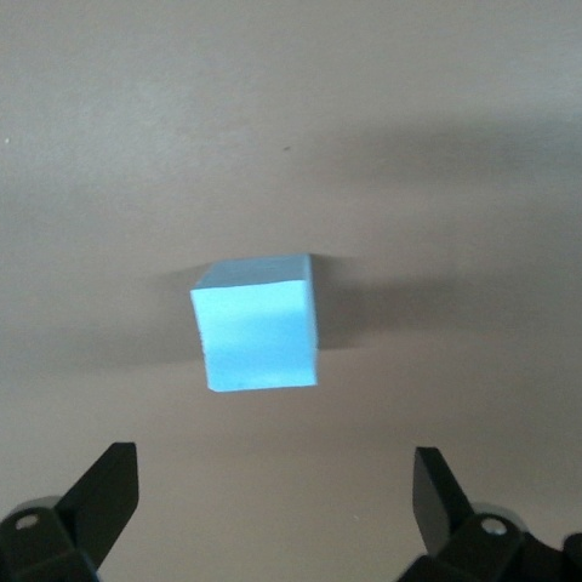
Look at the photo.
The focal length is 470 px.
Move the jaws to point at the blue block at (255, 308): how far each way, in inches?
Left: 1 inch / up: 2 inches
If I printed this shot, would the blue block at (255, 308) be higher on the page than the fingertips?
Yes
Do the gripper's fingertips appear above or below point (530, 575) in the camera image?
Above
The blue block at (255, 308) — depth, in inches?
10 inches
